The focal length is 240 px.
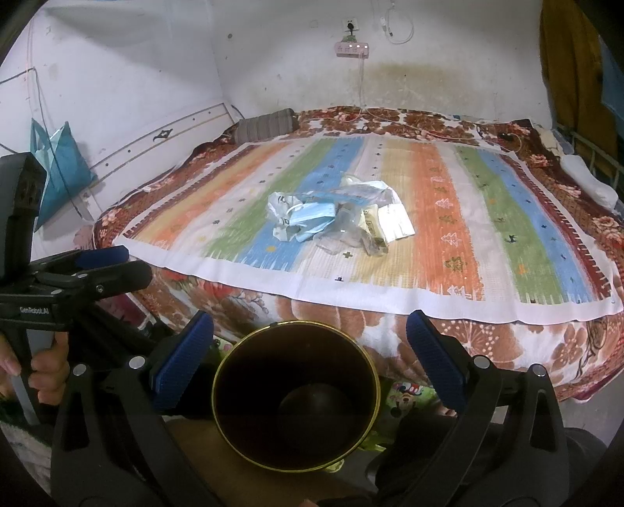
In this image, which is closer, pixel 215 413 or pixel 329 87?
pixel 215 413

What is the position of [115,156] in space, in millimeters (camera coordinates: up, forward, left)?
(456, 850, 982)

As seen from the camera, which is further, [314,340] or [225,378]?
[314,340]

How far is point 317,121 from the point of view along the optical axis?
1225mm

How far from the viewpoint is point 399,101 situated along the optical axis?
3.572 ft

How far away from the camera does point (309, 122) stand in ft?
4.072

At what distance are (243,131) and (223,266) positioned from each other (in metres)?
1.097

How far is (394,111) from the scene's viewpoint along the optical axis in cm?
110.1

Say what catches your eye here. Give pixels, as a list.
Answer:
- blue bag (58,171)

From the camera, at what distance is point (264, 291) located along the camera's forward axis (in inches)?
15.11

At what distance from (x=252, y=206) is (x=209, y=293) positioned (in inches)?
10.30

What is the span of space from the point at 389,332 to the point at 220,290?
305mm

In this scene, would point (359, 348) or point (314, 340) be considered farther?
point (314, 340)

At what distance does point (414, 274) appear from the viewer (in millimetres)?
344

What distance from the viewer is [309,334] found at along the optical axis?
388 mm

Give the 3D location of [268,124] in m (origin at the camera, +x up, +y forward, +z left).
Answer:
(0.712, 1.253, 0.235)

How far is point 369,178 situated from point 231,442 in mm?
665

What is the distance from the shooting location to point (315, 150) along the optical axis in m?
0.906
